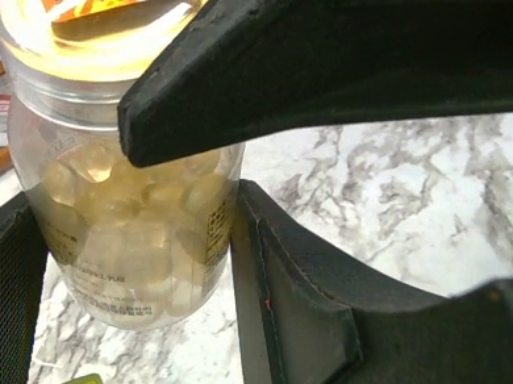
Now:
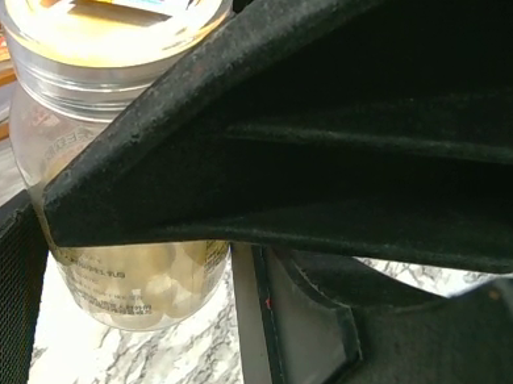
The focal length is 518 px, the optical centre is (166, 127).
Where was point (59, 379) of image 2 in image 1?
hidden
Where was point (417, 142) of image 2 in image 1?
moved
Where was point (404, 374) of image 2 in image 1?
on the gripper
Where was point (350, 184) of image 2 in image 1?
moved
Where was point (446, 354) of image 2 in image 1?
on the gripper
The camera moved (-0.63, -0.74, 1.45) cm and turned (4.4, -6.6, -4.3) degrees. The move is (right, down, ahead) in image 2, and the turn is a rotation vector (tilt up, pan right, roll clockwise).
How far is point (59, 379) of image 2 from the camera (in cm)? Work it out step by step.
In image 1: hidden, so can't triangulate
Depth by eye ≈ 41.3 cm
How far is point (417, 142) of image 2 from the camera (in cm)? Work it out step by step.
In image 1: it moved, so can't triangulate
Depth by eye ≈ 6.9 cm
